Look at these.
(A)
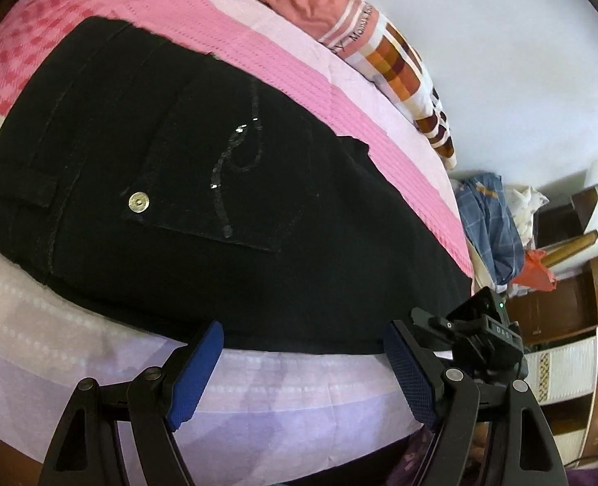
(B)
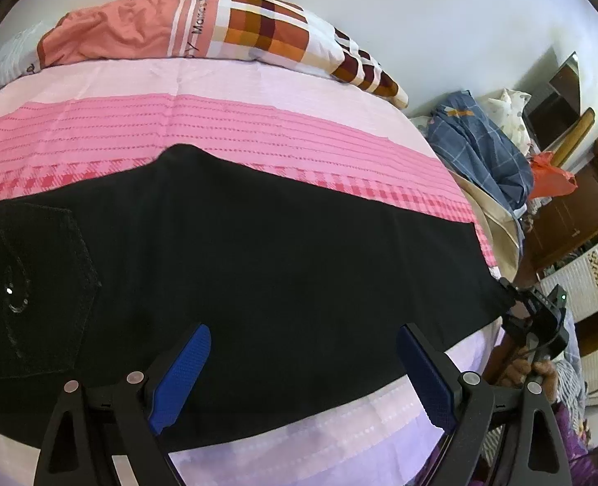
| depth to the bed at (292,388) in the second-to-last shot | 14.9cm. |
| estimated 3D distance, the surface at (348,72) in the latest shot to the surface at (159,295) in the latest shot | 58.3cm. |
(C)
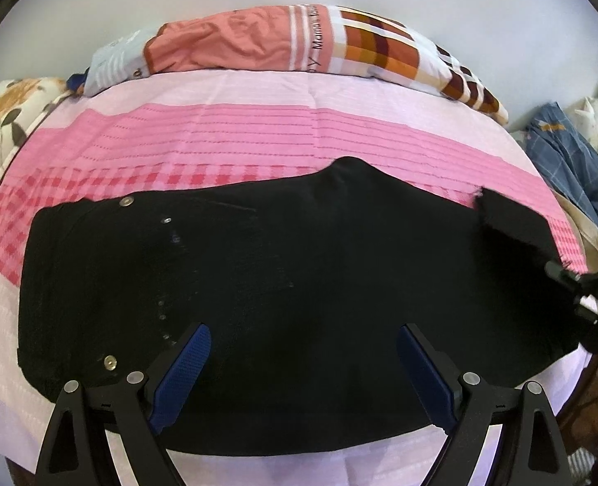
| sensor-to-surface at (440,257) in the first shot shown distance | 40.3cm. |
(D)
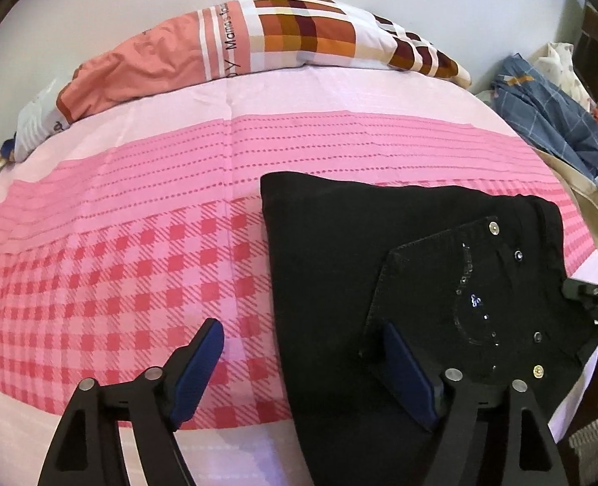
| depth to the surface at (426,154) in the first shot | 59.2cm. |
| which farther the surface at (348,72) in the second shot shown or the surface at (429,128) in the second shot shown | The surface at (429,128) in the second shot shown. |
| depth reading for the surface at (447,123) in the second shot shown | 69.7cm. |
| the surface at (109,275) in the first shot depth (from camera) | 9.2cm. |
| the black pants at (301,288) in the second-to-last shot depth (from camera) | 16.4cm. |
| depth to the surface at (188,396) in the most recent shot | 6.9cm. |
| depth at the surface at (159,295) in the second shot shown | 14.4cm. |
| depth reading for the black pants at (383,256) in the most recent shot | 13.1cm. |
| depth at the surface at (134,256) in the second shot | 14.4cm. |
